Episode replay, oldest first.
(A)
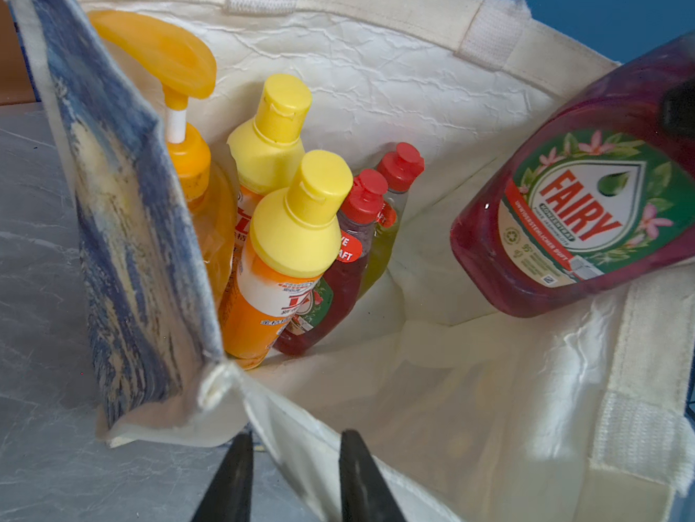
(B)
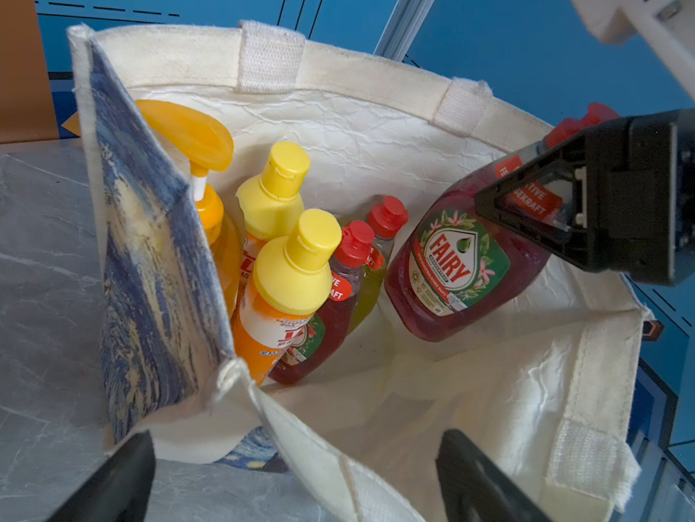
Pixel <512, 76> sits 61.3 cm from the camera.
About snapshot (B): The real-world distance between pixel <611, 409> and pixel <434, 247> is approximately 13.9 cm.
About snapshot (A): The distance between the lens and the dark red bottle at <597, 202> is 19.7 cm.
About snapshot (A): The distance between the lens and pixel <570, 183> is 20.3 cm.
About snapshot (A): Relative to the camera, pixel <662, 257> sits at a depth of 19.4 cm.
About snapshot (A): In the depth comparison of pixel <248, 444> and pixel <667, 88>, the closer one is pixel <248, 444>.
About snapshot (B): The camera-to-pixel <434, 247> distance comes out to 29.1 cm.
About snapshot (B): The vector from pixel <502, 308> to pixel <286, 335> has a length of 18.7 cm.
